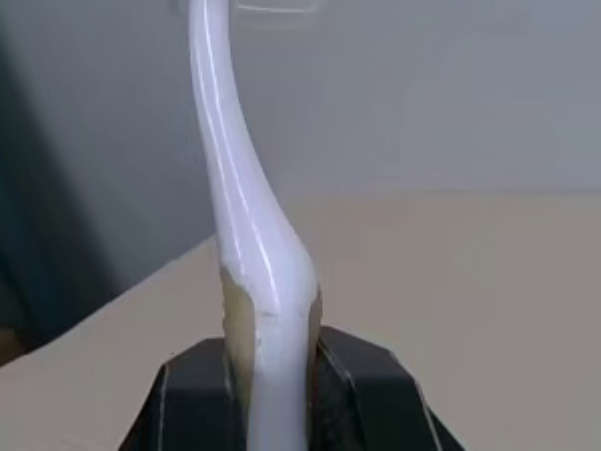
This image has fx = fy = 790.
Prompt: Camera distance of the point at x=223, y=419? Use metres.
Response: 0.067 m.

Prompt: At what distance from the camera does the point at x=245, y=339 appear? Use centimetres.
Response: 8.4 cm.

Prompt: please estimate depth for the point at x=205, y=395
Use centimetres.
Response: 7.0 cm.

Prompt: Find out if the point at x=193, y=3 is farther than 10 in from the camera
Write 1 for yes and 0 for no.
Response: 0

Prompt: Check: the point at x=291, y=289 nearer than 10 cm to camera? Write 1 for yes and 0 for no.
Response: 1

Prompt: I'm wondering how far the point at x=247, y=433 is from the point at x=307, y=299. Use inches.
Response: 0.7 in.

